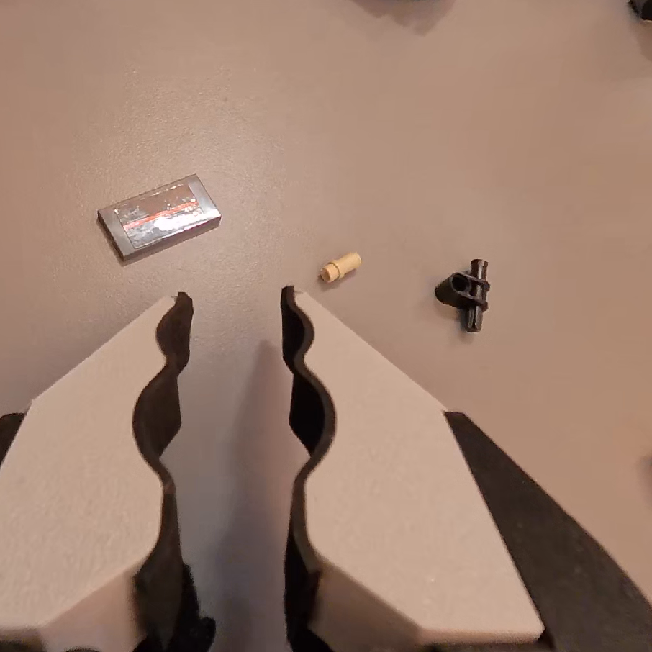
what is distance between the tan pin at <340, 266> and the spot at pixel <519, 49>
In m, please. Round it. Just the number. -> 0.13
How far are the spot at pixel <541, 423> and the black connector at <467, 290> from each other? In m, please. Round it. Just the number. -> 0.05
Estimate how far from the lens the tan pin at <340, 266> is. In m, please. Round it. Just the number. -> 0.18
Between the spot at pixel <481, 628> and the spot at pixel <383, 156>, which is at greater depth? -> spot at pixel <383, 156>
